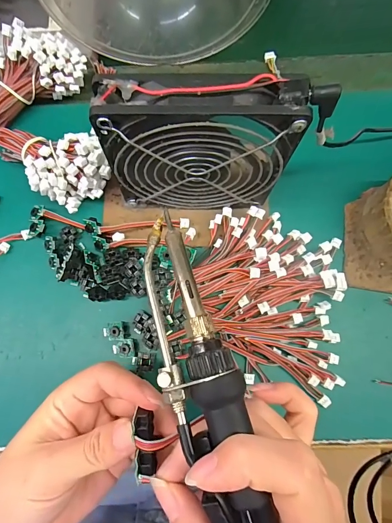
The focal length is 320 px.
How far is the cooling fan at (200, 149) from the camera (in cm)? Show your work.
Endpoints: (89, 108), (336, 105)
True size ≈ 17.2 cm
Size in pixels = √((336 − 89)² + (108 − 105)²) = 247 px
Depth = focal length × true size / size in pixels = 320 × 17.2 / 247 = 22.3 cm
